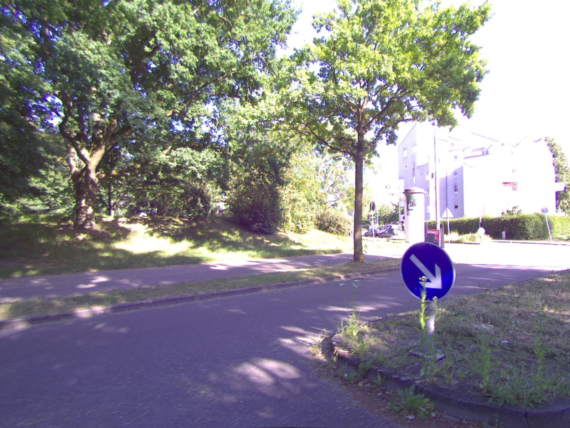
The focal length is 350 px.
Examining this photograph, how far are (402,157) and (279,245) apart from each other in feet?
177

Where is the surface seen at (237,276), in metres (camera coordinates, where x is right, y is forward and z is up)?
(-1.50, 11.21, -1.91)

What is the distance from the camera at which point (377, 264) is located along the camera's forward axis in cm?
1319

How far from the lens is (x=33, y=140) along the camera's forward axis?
10.6 m

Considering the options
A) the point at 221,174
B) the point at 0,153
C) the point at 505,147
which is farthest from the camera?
the point at 505,147

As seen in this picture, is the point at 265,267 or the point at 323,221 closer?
the point at 265,267

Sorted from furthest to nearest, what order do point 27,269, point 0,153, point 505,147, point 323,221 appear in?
point 505,147
point 323,221
point 27,269
point 0,153

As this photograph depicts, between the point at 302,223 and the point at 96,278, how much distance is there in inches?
696

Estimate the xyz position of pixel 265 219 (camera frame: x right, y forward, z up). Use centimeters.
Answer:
(-133, 2357, -36)

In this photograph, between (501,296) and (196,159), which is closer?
(501,296)

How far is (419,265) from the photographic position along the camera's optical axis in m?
3.66

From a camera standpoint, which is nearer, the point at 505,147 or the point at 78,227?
the point at 78,227

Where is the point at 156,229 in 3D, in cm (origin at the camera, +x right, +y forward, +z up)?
(-743, 2037, -86)

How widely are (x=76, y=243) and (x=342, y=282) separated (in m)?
13.0

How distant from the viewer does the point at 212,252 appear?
1694 centimetres

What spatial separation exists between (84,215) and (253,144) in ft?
32.1

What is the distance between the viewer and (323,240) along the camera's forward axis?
84.4 feet

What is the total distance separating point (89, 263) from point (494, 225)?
42.0 m

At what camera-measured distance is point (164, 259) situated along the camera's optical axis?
14321 mm

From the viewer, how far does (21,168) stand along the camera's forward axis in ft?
33.6

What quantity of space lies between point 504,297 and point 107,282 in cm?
995

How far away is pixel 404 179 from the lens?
67.3m

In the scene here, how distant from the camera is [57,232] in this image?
17673 mm
